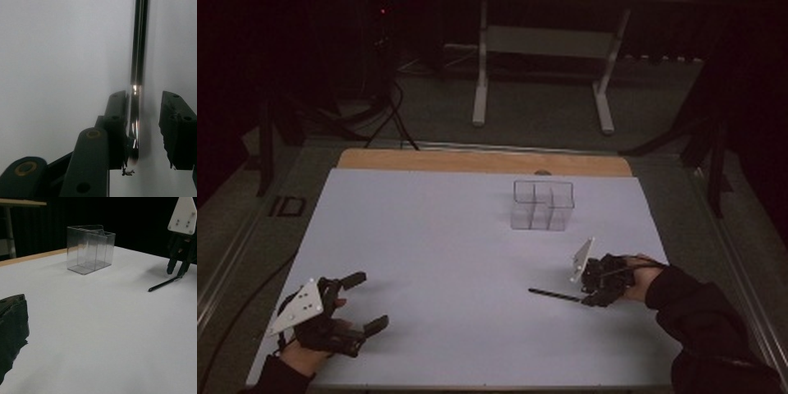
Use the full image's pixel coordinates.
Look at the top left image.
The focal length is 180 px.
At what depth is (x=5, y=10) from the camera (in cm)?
11.8

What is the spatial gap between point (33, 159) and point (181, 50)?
0.100 metres

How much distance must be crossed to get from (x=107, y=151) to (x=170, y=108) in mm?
36

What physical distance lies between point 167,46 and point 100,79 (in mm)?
47

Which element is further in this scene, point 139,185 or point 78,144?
point 139,185

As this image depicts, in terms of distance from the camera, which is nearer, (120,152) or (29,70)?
(120,152)

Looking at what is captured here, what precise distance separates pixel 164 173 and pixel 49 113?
90mm

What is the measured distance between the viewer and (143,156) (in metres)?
0.122

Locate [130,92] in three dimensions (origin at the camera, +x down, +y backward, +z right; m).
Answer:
(-0.004, -0.115, 0.021)

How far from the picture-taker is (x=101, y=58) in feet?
0.376

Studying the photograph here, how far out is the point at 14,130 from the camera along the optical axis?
13.1 cm

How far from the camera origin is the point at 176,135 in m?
0.068

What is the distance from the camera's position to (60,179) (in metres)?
0.066

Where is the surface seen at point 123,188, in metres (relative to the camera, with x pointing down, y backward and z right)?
(0.065, -0.128, 0.018)

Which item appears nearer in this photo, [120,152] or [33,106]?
[120,152]

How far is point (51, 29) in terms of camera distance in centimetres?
11.6

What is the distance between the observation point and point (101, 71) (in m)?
0.116
